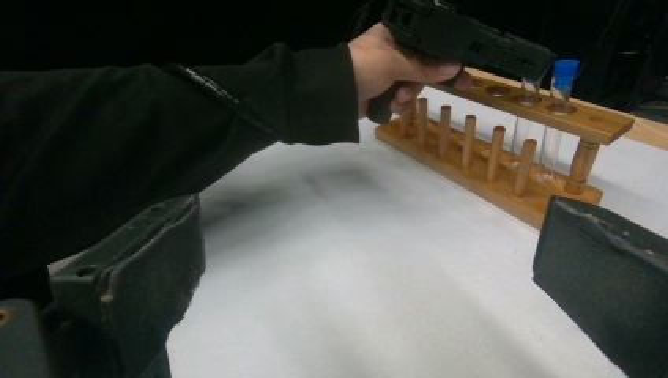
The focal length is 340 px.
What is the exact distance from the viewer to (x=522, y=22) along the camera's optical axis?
1344 mm

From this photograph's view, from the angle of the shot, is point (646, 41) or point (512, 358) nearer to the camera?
point (512, 358)

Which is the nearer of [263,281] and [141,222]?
[141,222]

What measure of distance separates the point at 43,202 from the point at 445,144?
34.2 centimetres

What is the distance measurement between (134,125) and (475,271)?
275mm

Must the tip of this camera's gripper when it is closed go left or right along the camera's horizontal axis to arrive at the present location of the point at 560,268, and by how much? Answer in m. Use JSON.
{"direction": "right", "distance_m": 0.045}

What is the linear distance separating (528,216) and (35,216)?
0.372 metres

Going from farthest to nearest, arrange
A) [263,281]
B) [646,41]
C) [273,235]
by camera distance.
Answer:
[646,41] → [273,235] → [263,281]

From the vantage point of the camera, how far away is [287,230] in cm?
33.5

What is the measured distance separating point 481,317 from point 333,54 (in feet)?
0.748

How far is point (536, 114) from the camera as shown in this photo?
286 millimetres

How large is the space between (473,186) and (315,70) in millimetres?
190

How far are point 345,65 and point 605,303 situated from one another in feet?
0.784

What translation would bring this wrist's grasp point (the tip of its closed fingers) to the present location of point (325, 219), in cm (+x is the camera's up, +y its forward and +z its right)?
(-2.4, 22.7, -1.7)

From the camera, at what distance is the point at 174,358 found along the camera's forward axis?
246 mm

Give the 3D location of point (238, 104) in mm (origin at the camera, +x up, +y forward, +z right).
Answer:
(63, 256, -71)

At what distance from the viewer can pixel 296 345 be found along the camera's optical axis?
241 mm

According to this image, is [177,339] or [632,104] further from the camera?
[632,104]

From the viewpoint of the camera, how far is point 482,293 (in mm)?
254

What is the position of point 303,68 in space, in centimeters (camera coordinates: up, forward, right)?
(9.6, 27.3, -2.4)

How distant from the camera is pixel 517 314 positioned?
238mm

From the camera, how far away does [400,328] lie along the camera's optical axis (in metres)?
0.241

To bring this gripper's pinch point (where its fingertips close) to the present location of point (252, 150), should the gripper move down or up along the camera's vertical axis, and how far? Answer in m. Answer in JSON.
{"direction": "up", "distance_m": 0.038}

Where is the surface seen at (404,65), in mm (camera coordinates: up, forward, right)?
(99, 274, 57)

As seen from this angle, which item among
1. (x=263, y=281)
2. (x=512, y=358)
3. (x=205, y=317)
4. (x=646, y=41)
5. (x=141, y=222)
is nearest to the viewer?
(x=141, y=222)

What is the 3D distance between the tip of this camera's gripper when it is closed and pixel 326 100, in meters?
0.177

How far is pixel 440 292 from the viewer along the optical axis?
260mm
